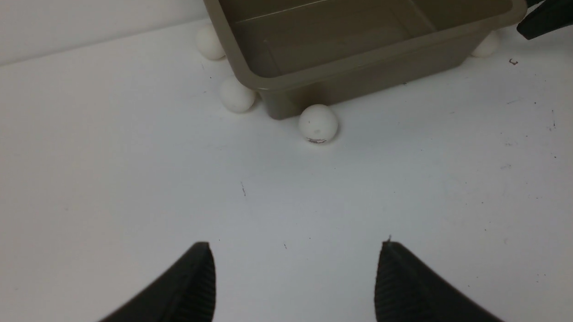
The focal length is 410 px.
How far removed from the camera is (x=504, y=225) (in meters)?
0.393

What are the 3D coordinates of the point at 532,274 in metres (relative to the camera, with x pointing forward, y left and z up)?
(0.367, -0.218, -0.101)

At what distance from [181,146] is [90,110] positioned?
12.0 cm

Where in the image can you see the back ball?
(211, 43)

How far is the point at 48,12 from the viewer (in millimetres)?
477

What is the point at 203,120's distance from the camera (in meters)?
0.462

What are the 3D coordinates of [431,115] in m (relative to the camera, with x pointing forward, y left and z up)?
(0.467, -0.162, 0.051)

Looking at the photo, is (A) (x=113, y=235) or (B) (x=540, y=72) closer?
(A) (x=113, y=235)

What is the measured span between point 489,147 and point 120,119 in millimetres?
402

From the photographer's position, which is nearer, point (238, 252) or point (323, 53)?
point (238, 252)

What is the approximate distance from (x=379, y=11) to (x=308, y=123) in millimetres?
241

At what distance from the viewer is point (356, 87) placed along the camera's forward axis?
1.464 ft

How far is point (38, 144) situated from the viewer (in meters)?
0.443

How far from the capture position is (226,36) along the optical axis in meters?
0.397

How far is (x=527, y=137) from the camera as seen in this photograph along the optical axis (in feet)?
1.483

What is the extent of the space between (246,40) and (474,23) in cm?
26.1

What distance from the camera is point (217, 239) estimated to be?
38.3cm

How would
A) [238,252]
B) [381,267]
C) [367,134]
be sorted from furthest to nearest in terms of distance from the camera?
[367,134]
[238,252]
[381,267]
